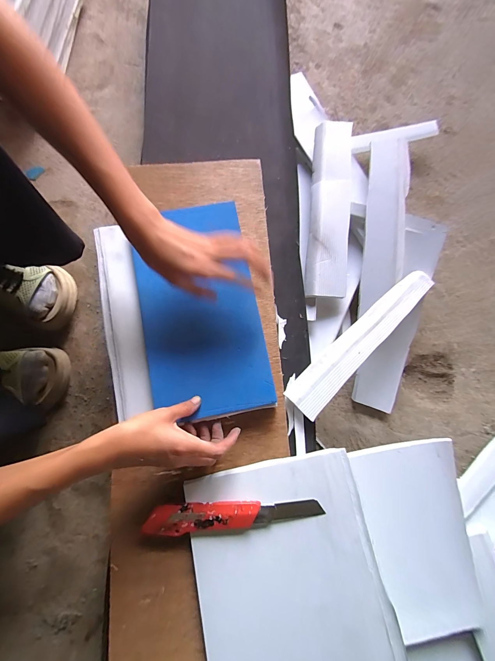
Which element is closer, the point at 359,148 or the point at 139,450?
the point at 139,450

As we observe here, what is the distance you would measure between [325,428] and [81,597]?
420 millimetres

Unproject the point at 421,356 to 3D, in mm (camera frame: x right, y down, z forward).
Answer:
(291, 43, 486)

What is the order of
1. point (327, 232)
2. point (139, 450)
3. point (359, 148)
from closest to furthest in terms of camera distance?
point (139, 450) < point (327, 232) < point (359, 148)

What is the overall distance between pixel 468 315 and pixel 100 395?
62.5 cm

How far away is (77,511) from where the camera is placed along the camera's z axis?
427mm

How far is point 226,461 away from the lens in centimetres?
37.1

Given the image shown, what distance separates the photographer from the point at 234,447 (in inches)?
14.73

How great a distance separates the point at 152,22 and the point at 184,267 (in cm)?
51.3

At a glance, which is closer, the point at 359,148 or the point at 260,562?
the point at 260,562

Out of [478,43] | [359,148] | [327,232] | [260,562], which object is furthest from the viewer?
[478,43]

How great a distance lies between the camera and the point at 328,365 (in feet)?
1.311

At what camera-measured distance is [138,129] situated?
22.07 inches

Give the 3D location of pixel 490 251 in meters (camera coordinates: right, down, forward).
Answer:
(0.430, -0.140, 0.516)

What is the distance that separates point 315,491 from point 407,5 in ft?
3.098

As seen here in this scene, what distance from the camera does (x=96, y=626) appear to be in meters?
0.404

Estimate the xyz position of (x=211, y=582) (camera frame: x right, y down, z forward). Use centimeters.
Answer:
(-4.2, 29.1, 33.6)

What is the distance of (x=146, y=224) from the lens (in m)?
0.312

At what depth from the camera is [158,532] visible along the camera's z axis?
1.090 ft

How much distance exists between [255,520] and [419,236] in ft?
1.517

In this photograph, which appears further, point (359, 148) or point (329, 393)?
point (359, 148)

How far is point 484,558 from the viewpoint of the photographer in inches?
14.40

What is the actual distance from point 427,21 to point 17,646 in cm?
128.1
